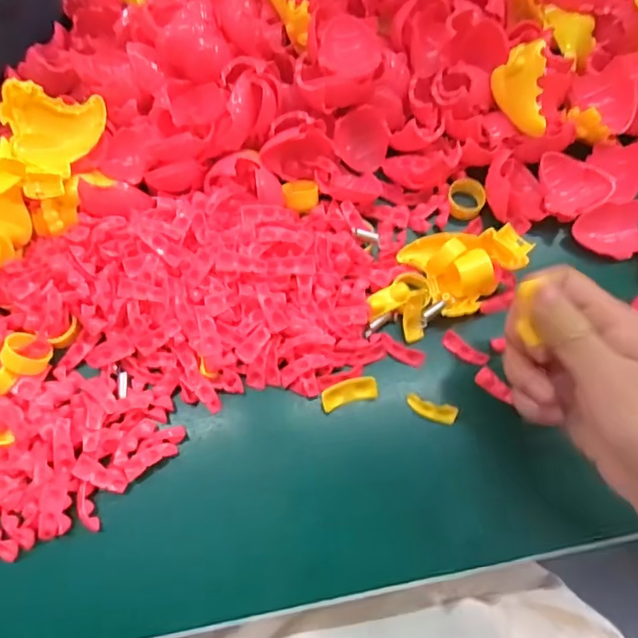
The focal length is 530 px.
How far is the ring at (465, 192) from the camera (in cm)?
36.0
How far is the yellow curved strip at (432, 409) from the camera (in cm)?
31.4
